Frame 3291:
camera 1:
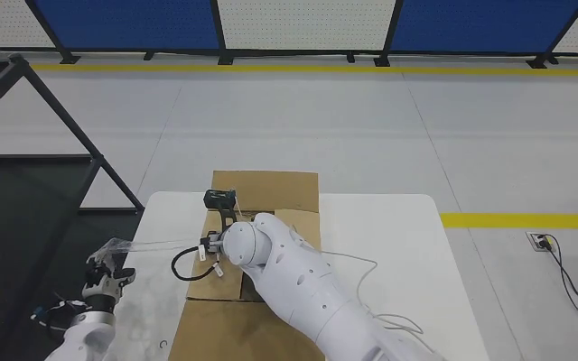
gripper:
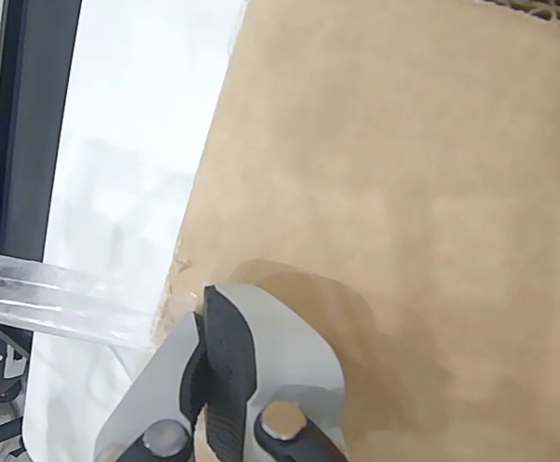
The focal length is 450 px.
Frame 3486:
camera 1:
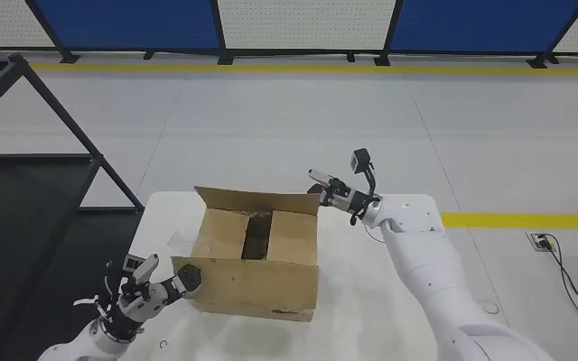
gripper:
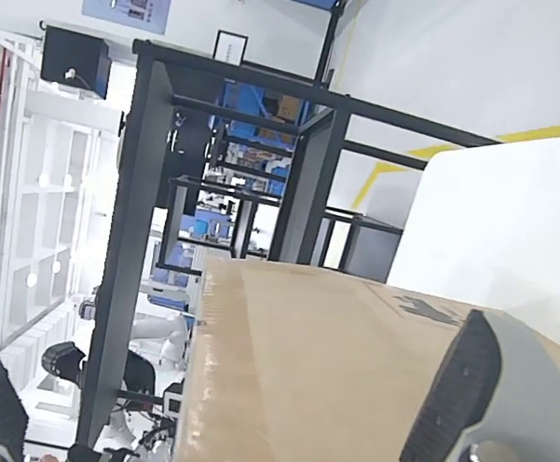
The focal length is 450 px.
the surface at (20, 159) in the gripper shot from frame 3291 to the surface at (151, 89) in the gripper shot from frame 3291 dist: 0.549 m
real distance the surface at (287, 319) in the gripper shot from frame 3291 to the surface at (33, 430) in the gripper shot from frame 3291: 0.443 m
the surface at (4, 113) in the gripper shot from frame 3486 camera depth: 4.716 m
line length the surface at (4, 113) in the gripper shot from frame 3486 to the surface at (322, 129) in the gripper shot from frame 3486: 4.975 m
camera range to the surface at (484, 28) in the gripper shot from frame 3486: 1.888 m
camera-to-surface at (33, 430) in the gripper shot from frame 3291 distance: 0.411 m
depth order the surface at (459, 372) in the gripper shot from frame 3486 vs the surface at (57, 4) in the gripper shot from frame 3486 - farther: the surface at (57, 4) in the gripper shot from frame 3486
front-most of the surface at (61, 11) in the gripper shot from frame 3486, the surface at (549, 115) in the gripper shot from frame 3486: the surface at (549, 115) in the gripper shot from frame 3486
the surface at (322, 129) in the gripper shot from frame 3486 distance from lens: 0.928 m
